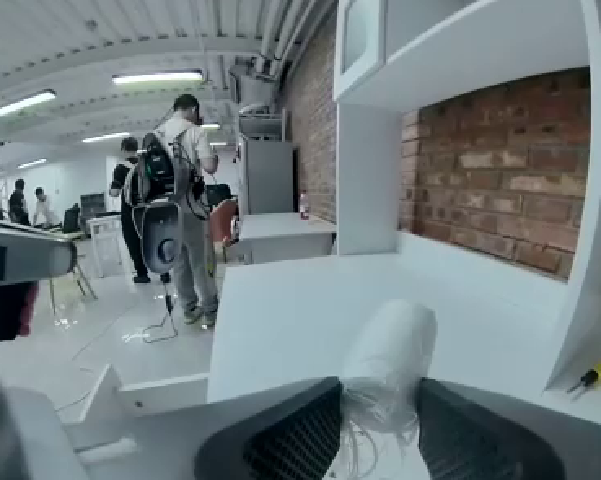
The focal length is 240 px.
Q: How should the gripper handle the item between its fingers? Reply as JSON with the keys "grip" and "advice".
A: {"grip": "gentle", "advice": "Close evenly on both sides and avoid squeezing hard, since the clear wrapping looks soft and could crumple."}
Q: Length of the straight line joining the roll seen at [390, 353] and point [442, 375]?
A: 240 mm
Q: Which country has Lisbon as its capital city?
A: Portugal
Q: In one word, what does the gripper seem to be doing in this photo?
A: Grasping
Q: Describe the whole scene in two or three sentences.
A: The view looks out over a white desk with shelving against a brick wall, with two dark gripper fingers at the bottom of the picture. Behind it is a bright, open room with a shiny floor and strip lights on the ceiling. Several people are standing in the room, and one of them wears equipment on their back.
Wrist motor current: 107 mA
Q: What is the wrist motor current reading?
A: The wrist motor current is 107 mA.
Q: Is point [541, 404] farther from the camera than the roll seen at [390, 353], or is it the other way around?
A: Point [541, 404] sits farther back.
Q: what's the gap in depth from point [442, 375] to point [350, 262]
A: I'd say 525 mm.
